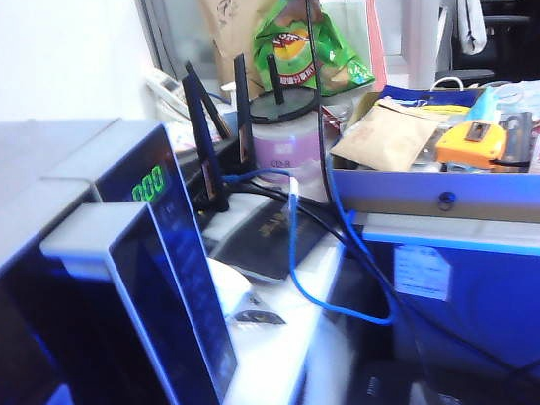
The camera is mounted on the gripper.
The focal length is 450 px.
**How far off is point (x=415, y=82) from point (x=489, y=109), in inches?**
12 in

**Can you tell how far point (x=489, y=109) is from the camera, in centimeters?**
64 cm

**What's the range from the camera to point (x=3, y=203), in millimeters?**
215 mm

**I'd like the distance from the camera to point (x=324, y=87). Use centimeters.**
80 cm

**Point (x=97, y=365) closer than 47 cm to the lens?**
Yes

